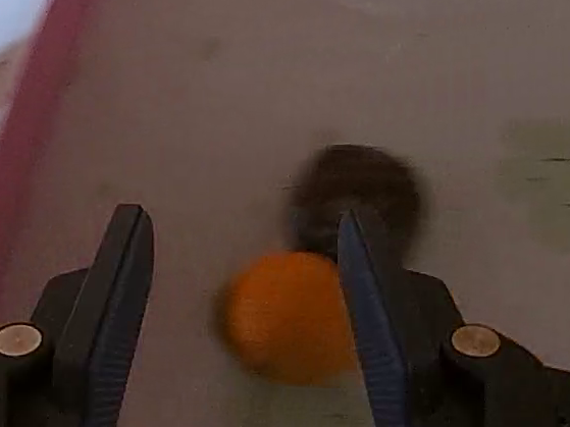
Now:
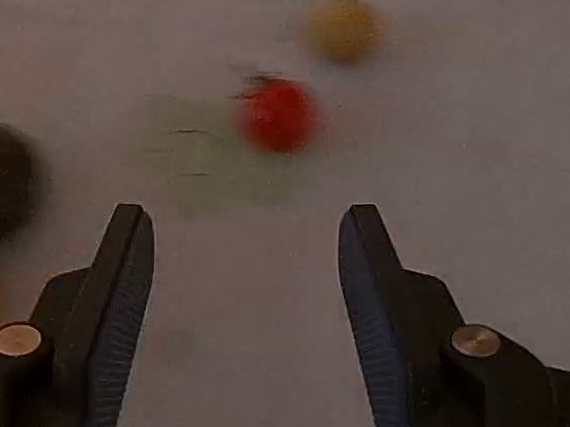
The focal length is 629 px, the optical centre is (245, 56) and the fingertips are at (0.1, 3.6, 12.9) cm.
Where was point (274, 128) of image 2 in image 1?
out of view
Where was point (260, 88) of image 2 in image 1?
out of view
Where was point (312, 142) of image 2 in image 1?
out of view
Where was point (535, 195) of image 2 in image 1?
out of view
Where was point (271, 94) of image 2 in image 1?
out of view
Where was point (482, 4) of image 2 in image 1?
out of view
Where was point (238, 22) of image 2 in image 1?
out of view
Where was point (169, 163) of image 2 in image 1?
[544, 193]
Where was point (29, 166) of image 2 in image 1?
[415, 195]
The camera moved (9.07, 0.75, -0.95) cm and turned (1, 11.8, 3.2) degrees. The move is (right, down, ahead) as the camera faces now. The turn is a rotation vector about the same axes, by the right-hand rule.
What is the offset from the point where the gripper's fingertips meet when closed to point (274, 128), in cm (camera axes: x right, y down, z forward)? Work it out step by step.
In image 1: out of view, so can't triangulate
Depth by eye ≈ 21.2 cm
Right of the camera = (x − centre x) × depth ÷ focal length = (274 − 245) × 21.2 ÷ 629 = 1.0 cm
Down from the camera = (y − centre y) × depth ÷ focal length = (128 − 56) × 21.2 ÷ 629 = 2.4 cm
From the fingertips = (right, down, depth) − fingertips = (1.0, 2.4, 21.2) − (0.1, 3.6, 12.9) = (0.9, -1.2, 8.3) cm
Between the fingers? no
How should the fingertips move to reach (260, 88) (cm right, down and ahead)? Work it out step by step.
In image 1: out of view, so can't triangulate
Depth by eye ≈ 21.8 cm
Right of the camera = (x − centre x) × depth ÷ focal length = (260 − 245) × 21.8 ÷ 629 = 0.5 cm
Down from the camera = (y − centre y) × depth ÷ focal length = (88 − 56) × 21.8 ÷ 629 = 1.1 cm
From the fingertips = (right, down, depth) − fingertips = (0.5, 1.1, 21.8) − (0.1, 3.6, 12.9) = (0.4, -2.5, 8.9) cm
Between the fingers? no
